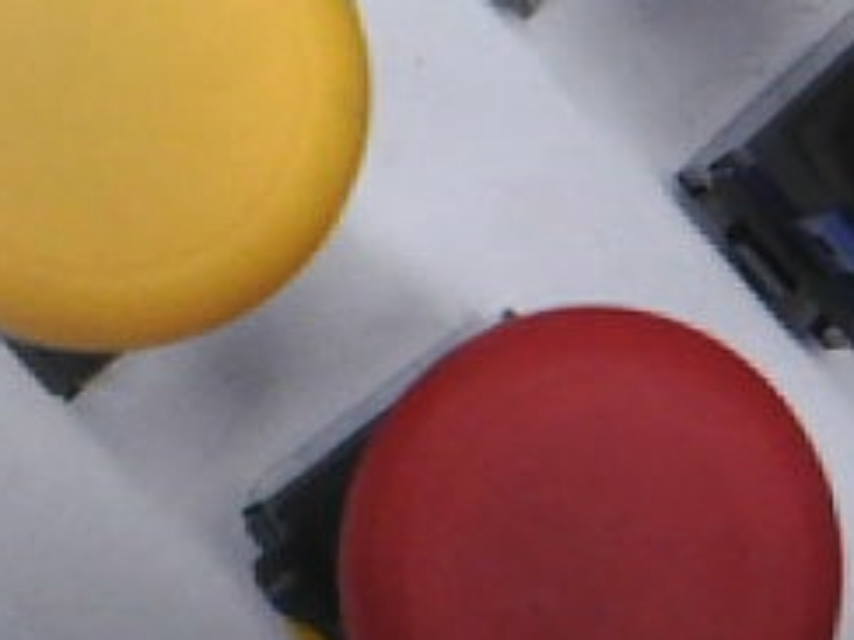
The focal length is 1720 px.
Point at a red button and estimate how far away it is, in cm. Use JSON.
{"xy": [589, 519], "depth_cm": 12.8}
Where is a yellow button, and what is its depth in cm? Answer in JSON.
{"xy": [99, 64], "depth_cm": 12.4}
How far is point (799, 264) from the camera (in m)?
0.197
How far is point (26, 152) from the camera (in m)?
0.122
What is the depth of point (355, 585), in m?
0.127
